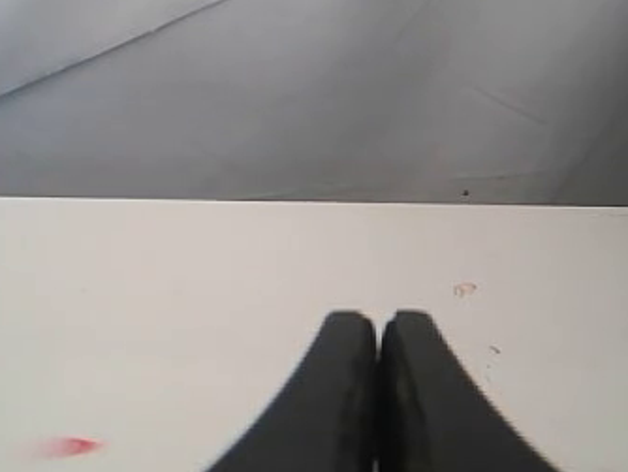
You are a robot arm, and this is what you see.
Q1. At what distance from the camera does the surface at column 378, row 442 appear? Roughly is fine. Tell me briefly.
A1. 105mm or so.

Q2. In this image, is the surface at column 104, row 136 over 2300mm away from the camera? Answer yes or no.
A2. no

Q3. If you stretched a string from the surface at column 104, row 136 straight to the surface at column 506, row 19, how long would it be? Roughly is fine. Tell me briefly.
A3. Approximately 442mm.

